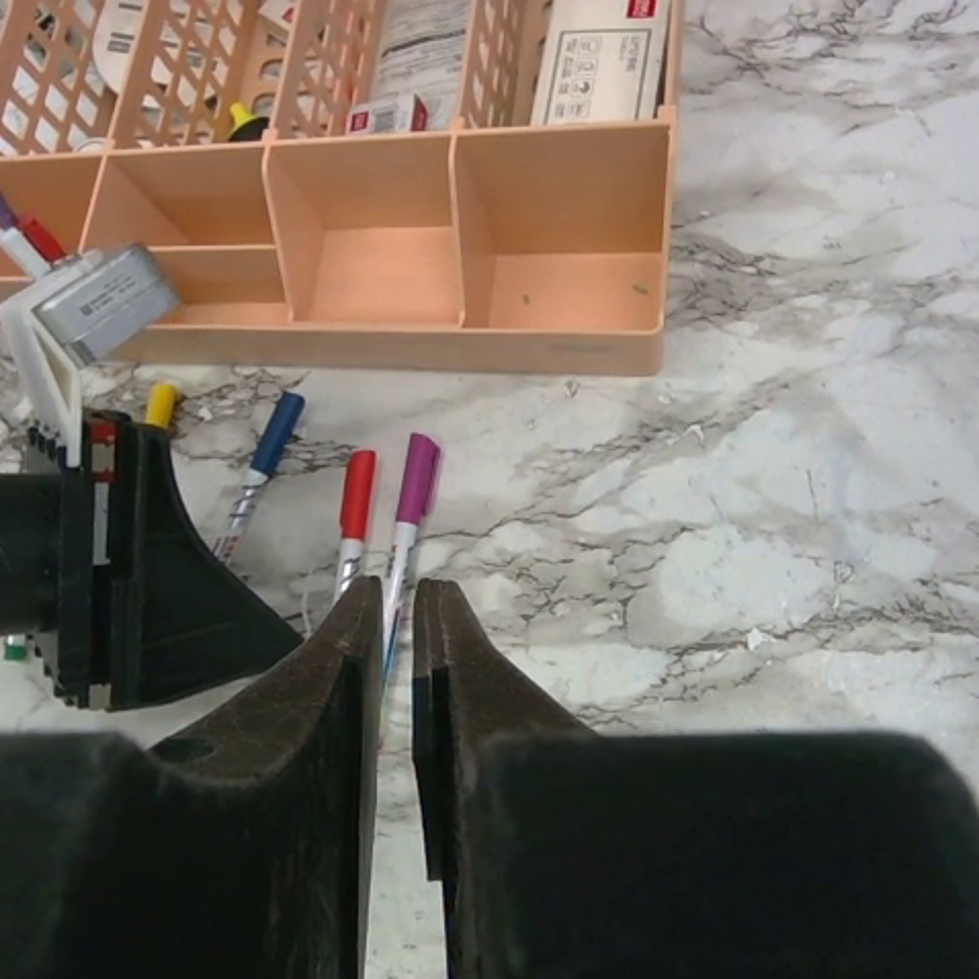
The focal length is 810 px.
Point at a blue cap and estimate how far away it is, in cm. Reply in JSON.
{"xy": [291, 404], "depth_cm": 38.8}
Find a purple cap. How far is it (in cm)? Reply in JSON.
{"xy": [422, 451], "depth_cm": 36.6}
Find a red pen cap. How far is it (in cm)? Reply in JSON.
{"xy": [355, 517], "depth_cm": 36.7}
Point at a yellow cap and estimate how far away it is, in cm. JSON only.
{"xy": [162, 398], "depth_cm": 40.7}
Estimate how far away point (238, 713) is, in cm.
8.6
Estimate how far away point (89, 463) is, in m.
0.26
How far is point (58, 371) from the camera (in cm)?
25.1
